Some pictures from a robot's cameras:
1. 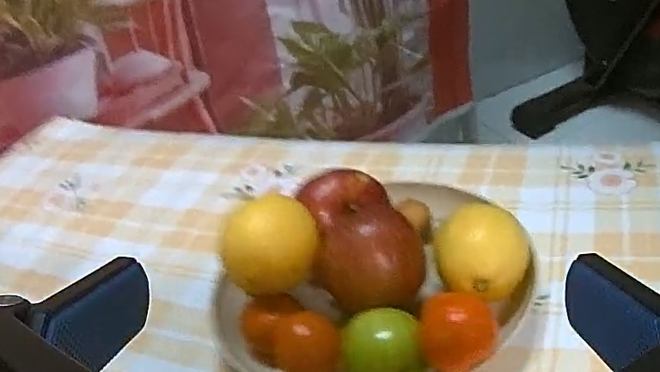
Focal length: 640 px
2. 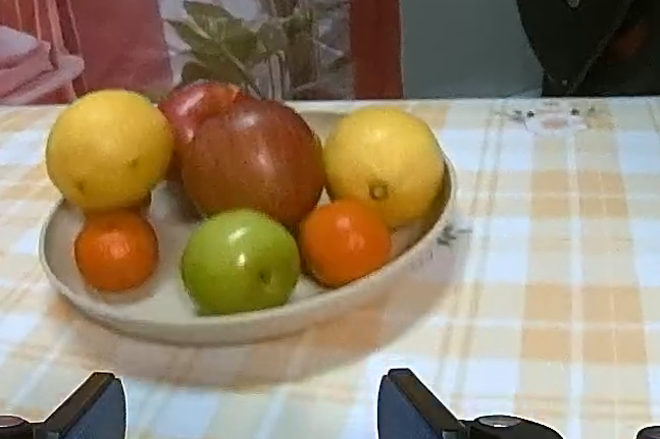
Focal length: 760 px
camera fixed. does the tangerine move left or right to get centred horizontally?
right
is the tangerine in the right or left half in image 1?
right
